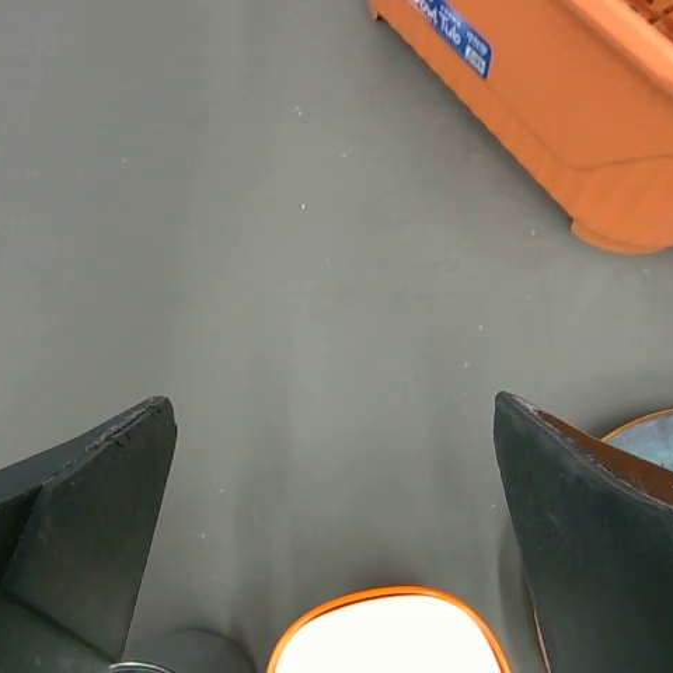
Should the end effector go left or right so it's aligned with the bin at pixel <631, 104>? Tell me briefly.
Right, as far as I can tell.
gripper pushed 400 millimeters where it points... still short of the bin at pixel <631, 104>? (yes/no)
No.
